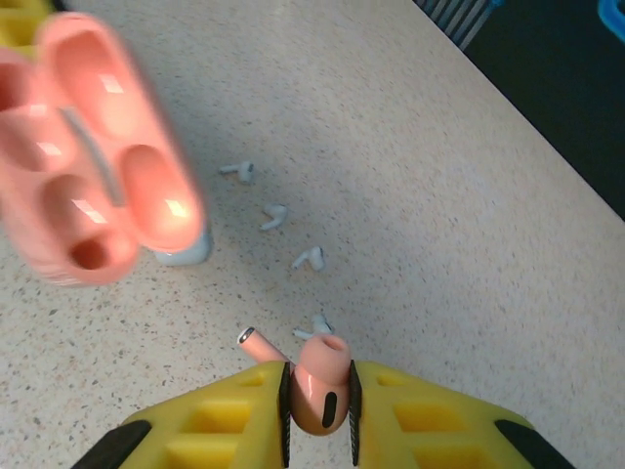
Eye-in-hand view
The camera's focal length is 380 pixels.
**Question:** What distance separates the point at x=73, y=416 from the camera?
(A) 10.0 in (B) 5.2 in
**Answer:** A

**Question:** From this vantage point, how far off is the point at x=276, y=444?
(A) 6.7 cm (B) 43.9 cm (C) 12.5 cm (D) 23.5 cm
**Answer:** A

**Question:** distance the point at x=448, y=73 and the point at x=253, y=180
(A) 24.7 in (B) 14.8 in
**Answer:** B

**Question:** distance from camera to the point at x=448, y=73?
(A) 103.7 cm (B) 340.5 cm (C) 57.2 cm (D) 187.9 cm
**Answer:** C

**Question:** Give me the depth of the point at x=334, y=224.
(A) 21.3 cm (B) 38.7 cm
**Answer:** B

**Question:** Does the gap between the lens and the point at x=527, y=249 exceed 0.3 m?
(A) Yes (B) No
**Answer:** A

